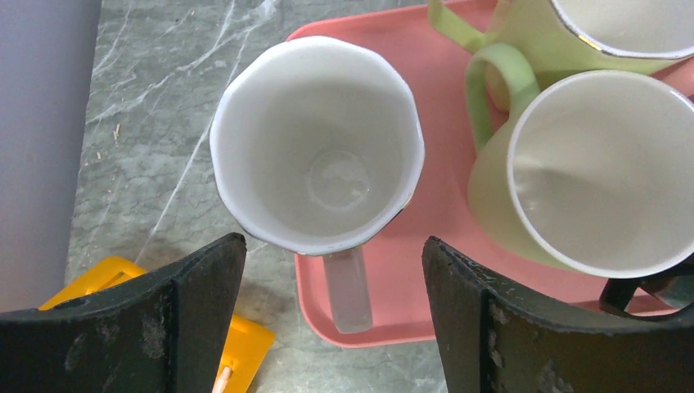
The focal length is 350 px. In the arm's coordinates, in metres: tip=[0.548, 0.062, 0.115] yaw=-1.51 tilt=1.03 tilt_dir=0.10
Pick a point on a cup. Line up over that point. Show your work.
Cup: pixel (317, 143)
Spot straight below the gripper: (331, 240)
Error right in the picture ≈ -0.016 m
Error up in the picture ≈ 0.060 m
Picture right, in the arm's axes = (cos(yaw), sin(yaw)) = (cos(-1.51), sin(-1.51)) = (0.061, -0.998)
Picture up, in the arm's axes = (-sin(yaw), cos(yaw)) = (0.998, 0.061)
Move = error right · picture right + error up · picture up = -0.016 · (0.061, -0.998) + 0.060 · (0.998, 0.061) = (0.059, 0.020) m
Target = tip + move = (0.548, 0.062) + (0.059, 0.020) = (0.607, 0.082) m
Distance to move = √(0.059² + 0.020²) = 0.062 m
Already lined up (within 0.02 m)? 0.062 ≥ 0.02, so no
